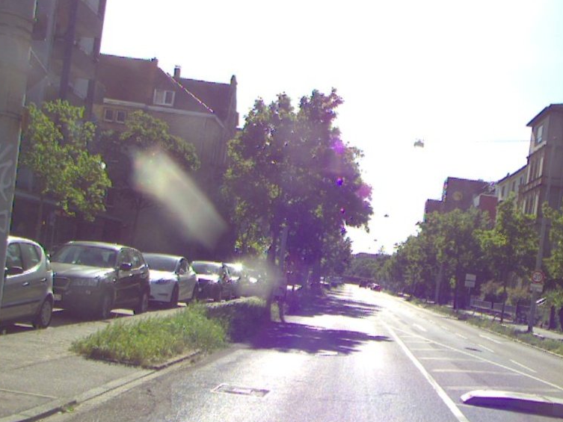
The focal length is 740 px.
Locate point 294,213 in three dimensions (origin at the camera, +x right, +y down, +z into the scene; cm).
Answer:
(50, 11, 2607)

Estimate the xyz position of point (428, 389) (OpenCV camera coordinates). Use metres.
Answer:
(2.27, 2.64, 11.03)

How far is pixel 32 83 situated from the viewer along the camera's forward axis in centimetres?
723

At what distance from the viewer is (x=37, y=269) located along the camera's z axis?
13137 mm

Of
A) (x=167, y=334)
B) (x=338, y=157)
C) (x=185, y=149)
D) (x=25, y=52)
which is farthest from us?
(x=185, y=149)

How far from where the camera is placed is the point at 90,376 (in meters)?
8.78

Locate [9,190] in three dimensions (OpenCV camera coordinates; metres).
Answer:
(-2.44, -0.16, 6.92)

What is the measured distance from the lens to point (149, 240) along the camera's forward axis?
63531 millimetres

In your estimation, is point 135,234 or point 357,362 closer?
point 357,362

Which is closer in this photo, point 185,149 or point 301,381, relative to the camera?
point 301,381

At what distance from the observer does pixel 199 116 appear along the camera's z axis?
2512 inches

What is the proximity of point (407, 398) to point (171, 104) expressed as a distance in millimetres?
56872

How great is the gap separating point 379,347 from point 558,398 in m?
6.13

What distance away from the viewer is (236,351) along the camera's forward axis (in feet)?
45.5

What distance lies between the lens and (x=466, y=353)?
1886 centimetres

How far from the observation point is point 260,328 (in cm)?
1992

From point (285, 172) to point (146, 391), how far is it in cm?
1880

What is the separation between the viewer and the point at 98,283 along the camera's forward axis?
1561 centimetres

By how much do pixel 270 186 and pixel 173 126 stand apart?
128 ft

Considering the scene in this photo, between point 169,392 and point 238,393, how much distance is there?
90 centimetres

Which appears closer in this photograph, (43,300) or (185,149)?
(43,300)

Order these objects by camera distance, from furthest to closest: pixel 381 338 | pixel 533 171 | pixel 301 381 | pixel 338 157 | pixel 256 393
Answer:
pixel 533 171 → pixel 338 157 → pixel 381 338 → pixel 301 381 → pixel 256 393

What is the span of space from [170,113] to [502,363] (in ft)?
165
